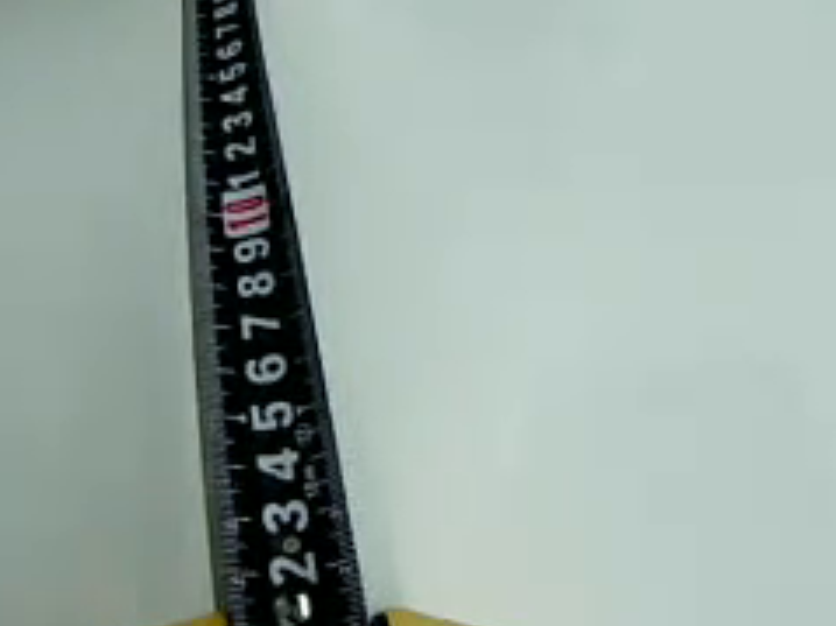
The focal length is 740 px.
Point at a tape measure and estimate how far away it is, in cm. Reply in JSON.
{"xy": [285, 561], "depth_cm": 12.1}
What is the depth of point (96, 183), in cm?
18.5
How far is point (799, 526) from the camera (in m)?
0.129
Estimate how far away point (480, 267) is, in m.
0.167
